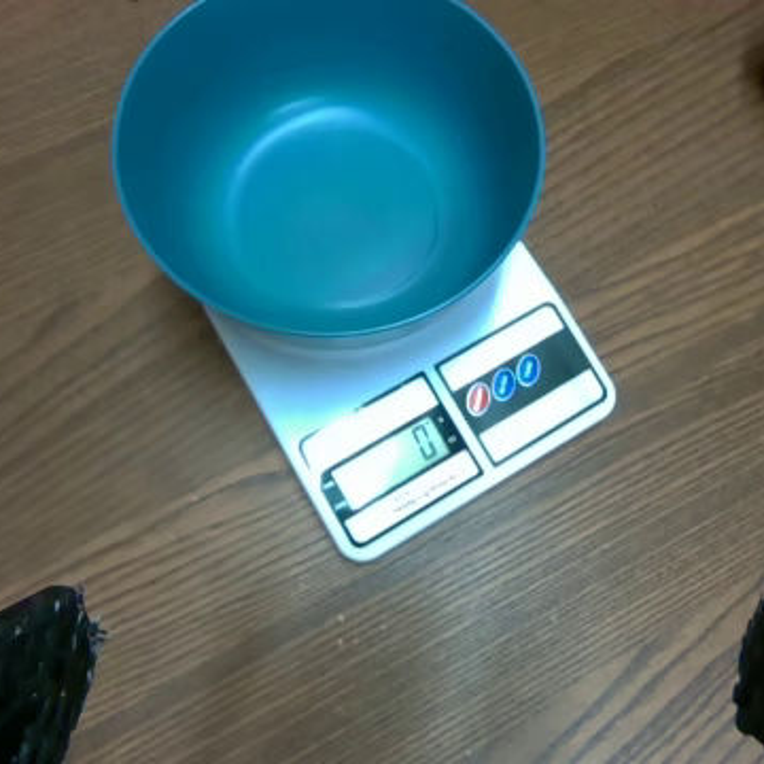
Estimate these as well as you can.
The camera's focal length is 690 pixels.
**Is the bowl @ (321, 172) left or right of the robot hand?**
Left.

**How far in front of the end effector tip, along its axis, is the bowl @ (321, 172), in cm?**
Approximately 26.8 centimetres.

